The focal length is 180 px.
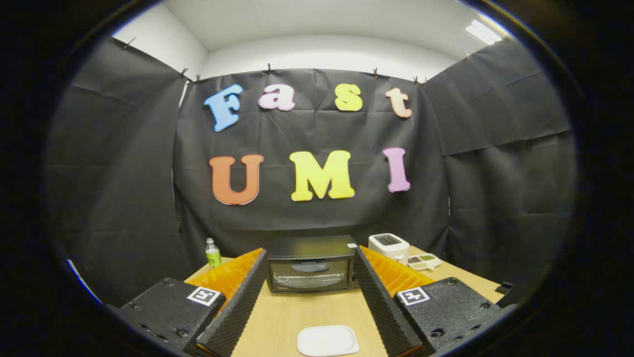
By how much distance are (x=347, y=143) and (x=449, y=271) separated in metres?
0.958

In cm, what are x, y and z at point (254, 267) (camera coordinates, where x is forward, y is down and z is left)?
(10.9, 7.4, 4.5)

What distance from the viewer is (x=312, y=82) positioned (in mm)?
1058

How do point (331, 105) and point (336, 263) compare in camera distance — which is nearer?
point (336, 263)

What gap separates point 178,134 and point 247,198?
65.1 centimetres

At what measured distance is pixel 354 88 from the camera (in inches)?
43.07

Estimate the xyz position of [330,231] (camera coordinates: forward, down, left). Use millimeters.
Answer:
(931, 326, -75)

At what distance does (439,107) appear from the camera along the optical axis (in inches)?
41.63

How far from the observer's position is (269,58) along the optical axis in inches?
55.26

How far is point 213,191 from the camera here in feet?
2.836

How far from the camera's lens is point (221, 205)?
33.96 inches

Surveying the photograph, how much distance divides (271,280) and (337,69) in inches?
61.30

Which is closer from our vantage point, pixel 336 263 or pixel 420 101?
pixel 336 263

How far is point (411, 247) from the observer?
0.869 meters

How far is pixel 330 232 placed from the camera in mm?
930

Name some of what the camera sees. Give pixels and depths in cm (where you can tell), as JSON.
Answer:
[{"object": "wooden table", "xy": [308, 313], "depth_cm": 39.7}, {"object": "white plate", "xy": [328, 341]}, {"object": "black toaster oven", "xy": [312, 264], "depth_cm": 50.2}, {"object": "green bottle", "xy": [212, 253], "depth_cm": 56.4}, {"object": "white appliance", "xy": [388, 245], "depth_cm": 62.8}]

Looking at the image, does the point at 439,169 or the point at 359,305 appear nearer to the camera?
the point at 359,305

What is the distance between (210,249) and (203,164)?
0.564 metres
